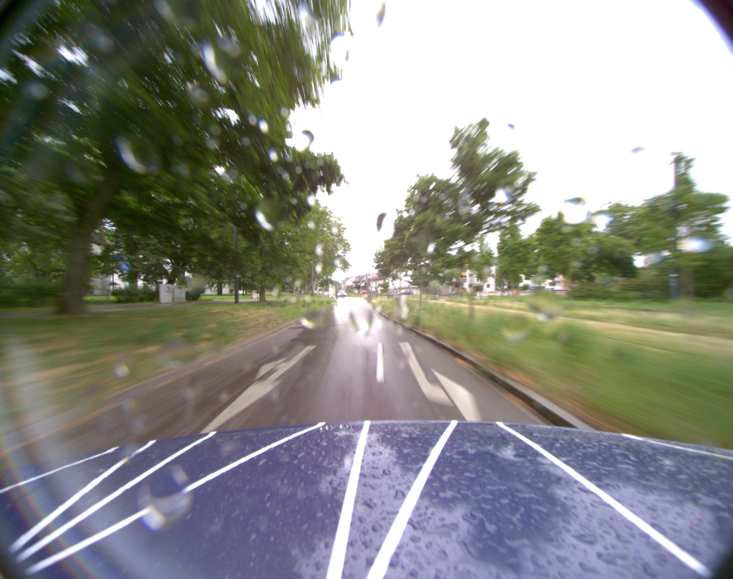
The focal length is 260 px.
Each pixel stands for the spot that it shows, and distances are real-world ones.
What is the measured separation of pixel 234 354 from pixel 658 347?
11.8m

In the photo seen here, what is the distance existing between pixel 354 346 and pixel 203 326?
618 centimetres

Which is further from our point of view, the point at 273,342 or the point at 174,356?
the point at 273,342

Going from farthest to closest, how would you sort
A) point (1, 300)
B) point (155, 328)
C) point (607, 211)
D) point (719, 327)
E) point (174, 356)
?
point (607, 211) → point (1, 300) → point (719, 327) → point (155, 328) → point (174, 356)

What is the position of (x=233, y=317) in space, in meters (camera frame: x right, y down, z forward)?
(-6.43, 1.22, 12.28)

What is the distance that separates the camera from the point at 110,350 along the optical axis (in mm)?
5999

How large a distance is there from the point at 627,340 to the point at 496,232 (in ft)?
17.3

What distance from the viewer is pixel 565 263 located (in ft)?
54.8

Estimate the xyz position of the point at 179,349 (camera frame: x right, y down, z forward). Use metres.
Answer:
(-4.99, 1.51, 6.82)

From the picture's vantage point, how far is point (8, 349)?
521cm

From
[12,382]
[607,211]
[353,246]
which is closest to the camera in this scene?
[12,382]

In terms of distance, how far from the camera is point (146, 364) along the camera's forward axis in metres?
5.56

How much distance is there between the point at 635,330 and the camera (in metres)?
10.4

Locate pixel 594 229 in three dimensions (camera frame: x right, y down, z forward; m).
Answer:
(22.85, -6.31, 26.01)

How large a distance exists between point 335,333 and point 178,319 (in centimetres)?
617

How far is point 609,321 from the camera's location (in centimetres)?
1186

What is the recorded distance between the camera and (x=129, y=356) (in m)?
5.78

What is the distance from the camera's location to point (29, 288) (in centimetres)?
1270

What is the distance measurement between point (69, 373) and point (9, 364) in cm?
103

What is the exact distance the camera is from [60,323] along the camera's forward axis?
725cm

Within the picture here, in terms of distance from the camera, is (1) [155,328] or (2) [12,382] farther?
(1) [155,328]

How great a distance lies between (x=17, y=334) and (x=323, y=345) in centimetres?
726
